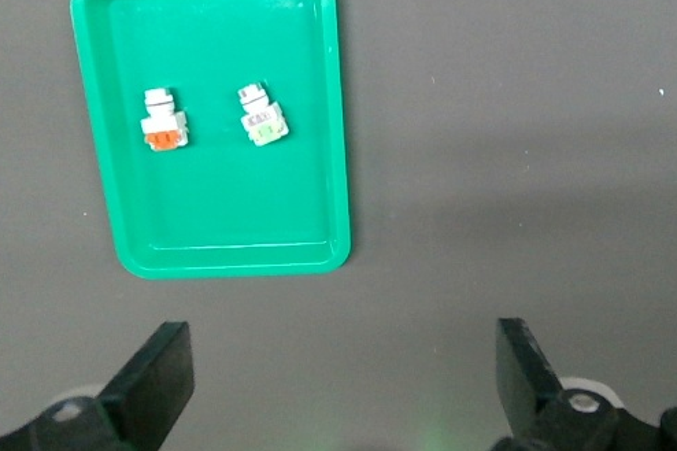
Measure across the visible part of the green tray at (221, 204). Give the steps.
Actual size ≈ 26.4 cm
Edge pixels: (93, 130), (341, 115)
Apparent size = √((341 - 93)² + (130 - 115)²) = 248 px
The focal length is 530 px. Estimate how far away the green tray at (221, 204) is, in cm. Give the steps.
Distance from the camera = focal length × actual size / apparent size = 530 × 26.4 / 248 = 56.4 cm
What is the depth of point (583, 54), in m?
0.56
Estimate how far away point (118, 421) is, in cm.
11.3
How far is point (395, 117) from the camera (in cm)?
58.2
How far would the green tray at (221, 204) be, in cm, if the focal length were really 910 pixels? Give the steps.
Distance from the camera = focal length × actual size / apparent size = 910 × 26.4 / 248 = 96.9 cm
